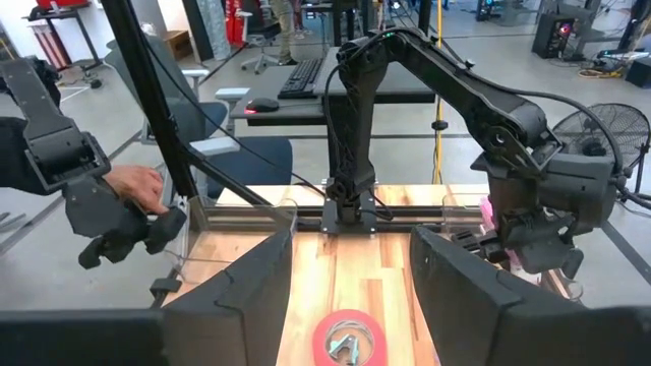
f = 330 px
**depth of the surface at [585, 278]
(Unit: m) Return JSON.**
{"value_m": 1.60}

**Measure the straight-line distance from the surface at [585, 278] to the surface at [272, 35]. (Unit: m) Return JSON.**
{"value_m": 4.76}

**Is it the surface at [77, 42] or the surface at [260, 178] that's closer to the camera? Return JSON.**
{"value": "surface at [260, 178]"}

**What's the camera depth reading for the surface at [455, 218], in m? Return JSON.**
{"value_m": 0.77}

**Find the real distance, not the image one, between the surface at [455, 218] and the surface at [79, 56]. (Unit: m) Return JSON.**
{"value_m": 6.40}

